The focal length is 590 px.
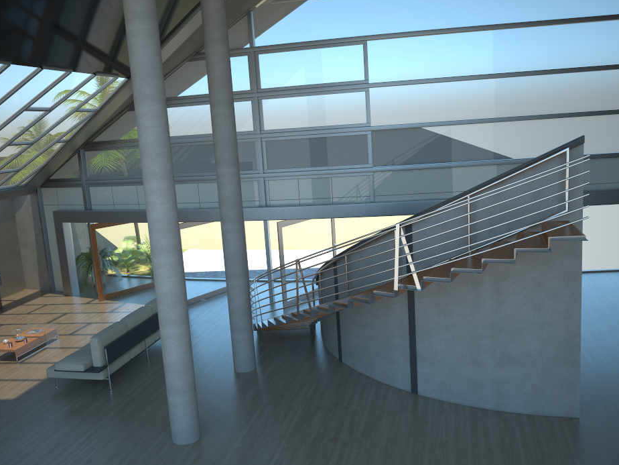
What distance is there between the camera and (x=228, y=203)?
9.46 metres

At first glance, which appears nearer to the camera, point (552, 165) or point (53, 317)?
point (552, 165)

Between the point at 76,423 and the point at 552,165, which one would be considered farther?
the point at 76,423

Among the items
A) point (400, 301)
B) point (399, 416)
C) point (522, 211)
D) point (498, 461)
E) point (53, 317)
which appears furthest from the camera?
point (53, 317)

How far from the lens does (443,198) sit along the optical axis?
12679 millimetres

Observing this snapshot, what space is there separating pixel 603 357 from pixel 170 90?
10370mm

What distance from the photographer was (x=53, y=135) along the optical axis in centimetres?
1298

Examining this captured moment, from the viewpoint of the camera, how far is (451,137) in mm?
12638

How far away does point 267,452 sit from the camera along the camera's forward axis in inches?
292

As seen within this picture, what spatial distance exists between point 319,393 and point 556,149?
4.78m

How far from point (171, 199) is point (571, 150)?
4.90 metres

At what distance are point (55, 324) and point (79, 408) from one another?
366cm

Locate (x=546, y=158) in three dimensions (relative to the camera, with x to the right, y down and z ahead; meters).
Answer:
(2.86, -0.90, 7.21)

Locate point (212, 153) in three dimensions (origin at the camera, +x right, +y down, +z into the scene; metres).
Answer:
(-2.23, -1.82, 13.67)

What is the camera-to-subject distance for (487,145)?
1261 centimetres

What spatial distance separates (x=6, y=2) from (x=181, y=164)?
6596mm

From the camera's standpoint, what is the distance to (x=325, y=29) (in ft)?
41.3

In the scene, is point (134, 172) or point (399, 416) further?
point (134, 172)

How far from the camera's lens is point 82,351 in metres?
10.3

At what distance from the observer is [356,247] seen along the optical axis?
9.07 m

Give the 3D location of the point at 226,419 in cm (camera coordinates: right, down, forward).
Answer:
(-117, 263, 834)

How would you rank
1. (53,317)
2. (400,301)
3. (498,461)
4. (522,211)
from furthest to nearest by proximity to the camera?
(53,317) → (400,301) → (522,211) → (498,461)

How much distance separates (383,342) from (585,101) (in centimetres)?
711
